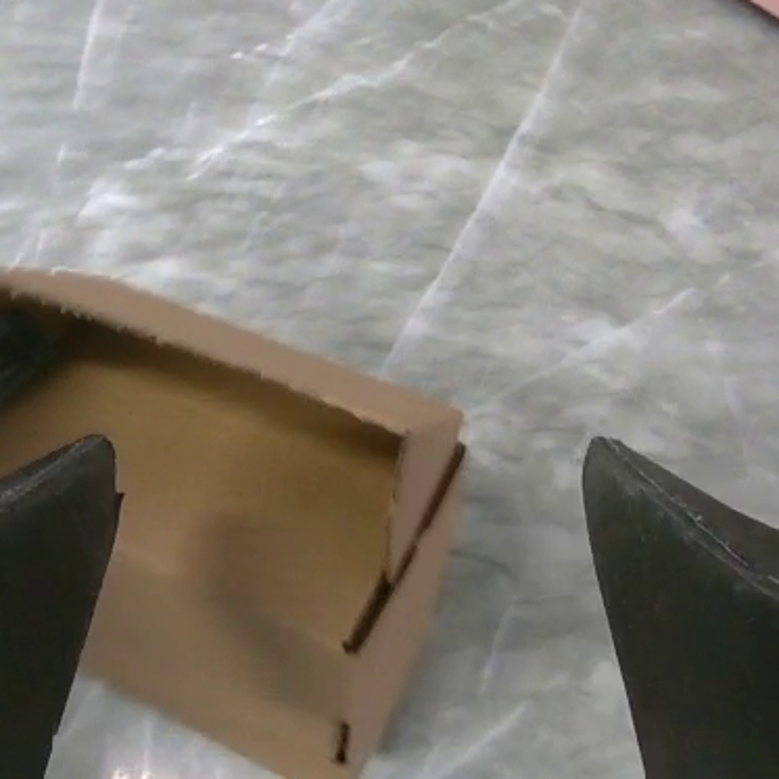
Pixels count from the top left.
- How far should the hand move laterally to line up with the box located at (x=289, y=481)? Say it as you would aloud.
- Fifteen millimetres to the left.
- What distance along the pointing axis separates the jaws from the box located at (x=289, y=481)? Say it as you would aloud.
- Seventeen millimetres.
